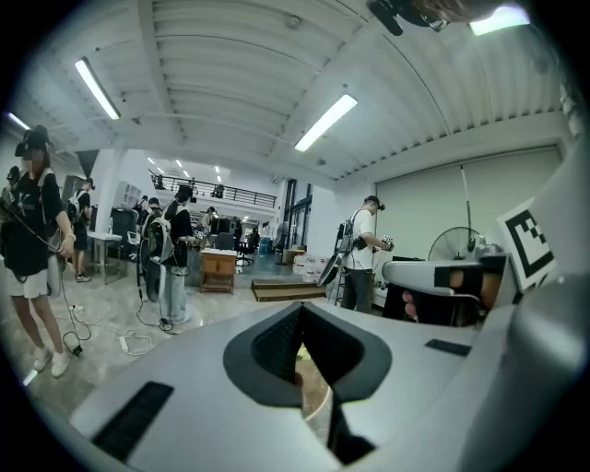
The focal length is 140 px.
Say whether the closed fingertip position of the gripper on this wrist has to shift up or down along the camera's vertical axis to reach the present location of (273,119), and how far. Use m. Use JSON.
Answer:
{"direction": "up", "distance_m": 1.773}

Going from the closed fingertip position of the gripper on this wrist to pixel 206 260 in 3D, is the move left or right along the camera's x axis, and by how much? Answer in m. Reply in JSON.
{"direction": "left", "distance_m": 1.517}

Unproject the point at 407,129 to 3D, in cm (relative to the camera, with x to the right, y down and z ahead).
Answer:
(157.6, -152.3, 138.1)

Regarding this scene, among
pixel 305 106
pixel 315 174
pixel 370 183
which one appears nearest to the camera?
pixel 305 106

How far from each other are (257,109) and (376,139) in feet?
6.069

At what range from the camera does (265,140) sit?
7.187 ft

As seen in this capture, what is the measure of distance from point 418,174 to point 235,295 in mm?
3946

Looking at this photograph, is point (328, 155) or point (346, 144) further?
point (328, 155)

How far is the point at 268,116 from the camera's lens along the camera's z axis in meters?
1.633

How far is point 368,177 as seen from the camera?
2.623 meters

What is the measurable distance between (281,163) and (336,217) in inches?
74.37

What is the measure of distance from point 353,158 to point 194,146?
3.138 m

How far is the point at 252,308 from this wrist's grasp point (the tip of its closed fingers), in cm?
218.2

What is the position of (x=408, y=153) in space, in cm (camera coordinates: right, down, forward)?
(190.5, -140.2, 178.0)

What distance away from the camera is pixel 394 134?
5.113 ft

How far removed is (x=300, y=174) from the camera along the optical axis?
312.3 centimetres

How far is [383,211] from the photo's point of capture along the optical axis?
258.5cm

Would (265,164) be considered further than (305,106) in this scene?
Yes

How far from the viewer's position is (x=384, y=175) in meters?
2.308

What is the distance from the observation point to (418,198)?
6.395ft

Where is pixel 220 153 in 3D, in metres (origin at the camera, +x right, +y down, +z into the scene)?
(-1.508, -1.631, 2.320)

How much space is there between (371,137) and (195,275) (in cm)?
383.5

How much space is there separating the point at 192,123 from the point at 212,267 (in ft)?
8.148

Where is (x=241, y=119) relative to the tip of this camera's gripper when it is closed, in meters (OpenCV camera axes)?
(-0.844, -1.828, 1.561)

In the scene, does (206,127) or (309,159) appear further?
(309,159)

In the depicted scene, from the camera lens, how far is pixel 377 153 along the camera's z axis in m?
2.111

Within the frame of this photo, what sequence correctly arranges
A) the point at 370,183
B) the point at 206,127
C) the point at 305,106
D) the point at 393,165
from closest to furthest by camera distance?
the point at 305,106 < the point at 206,127 < the point at 393,165 < the point at 370,183
